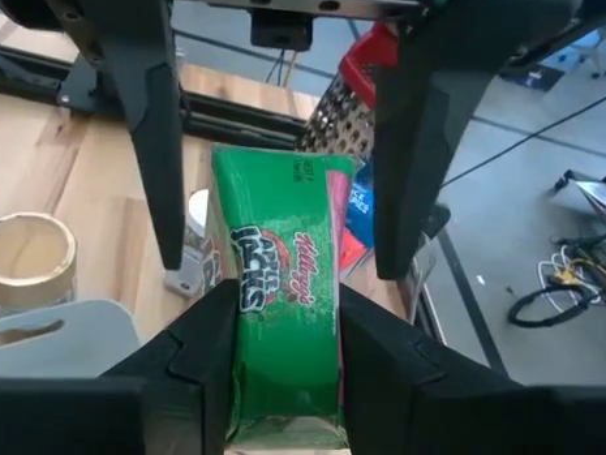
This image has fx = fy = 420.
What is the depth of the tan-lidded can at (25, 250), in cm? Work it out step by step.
Physical size ≈ 6.3 cm
Opposite edges: (17, 214), (38, 308)
Apparent size = sqrt((38 - 17)^2 + (308 - 214)^2) = 96 px
Distance from the camera = focal length * physical size / apparent size = 420 * 6.3 / 96 = 27.6 cm
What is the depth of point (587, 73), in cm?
416.6
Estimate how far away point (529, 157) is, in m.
2.79
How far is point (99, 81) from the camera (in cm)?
52.4
